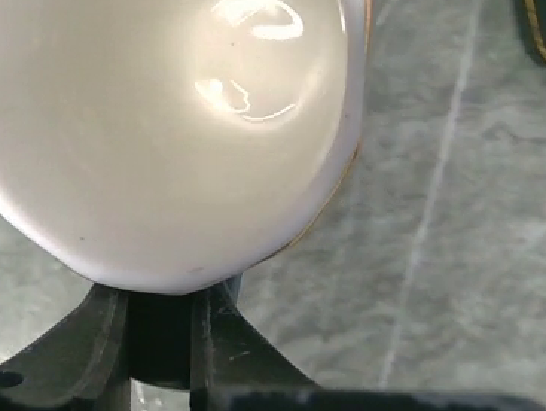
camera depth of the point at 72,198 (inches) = 4.3
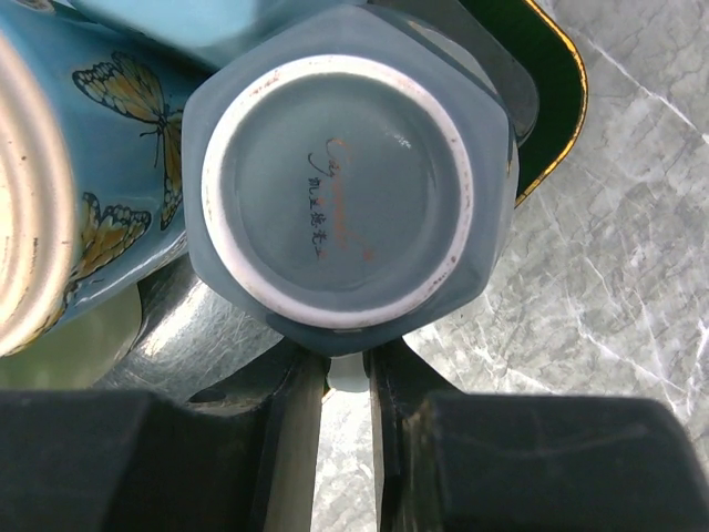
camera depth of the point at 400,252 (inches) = 3.0
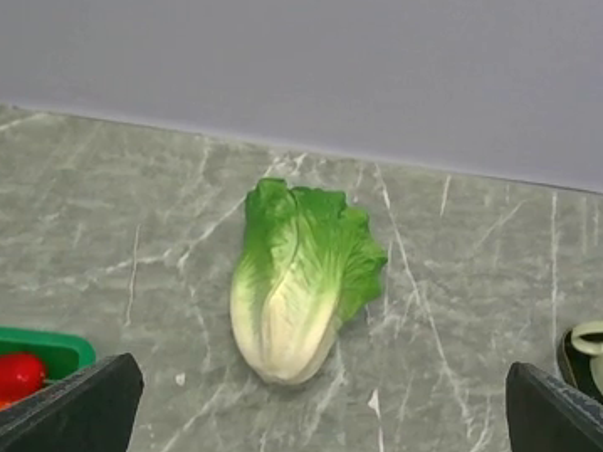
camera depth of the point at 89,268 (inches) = 23.4
